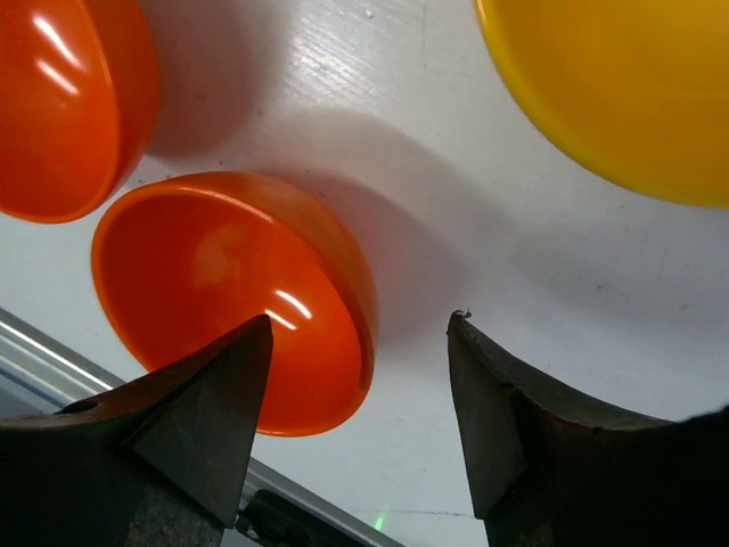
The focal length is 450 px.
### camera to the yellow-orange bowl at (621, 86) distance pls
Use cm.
approx. 10.9 centimeters

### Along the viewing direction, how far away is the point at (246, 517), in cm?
approx. 35.4 centimeters

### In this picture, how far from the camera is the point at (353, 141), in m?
approx. 0.168 meters

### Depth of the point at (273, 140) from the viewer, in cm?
approx. 17.7 centimeters

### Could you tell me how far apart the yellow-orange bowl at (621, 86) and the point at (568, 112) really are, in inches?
approx. 1.1 inches

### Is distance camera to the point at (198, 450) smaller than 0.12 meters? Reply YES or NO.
YES

